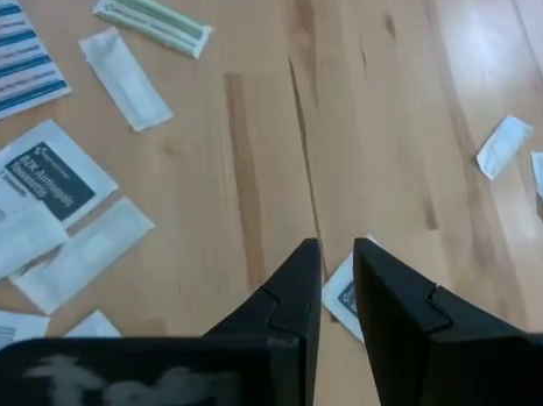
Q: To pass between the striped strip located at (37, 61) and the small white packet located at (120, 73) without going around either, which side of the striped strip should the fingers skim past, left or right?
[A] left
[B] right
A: B
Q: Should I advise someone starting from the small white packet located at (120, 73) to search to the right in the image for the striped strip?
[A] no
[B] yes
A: A
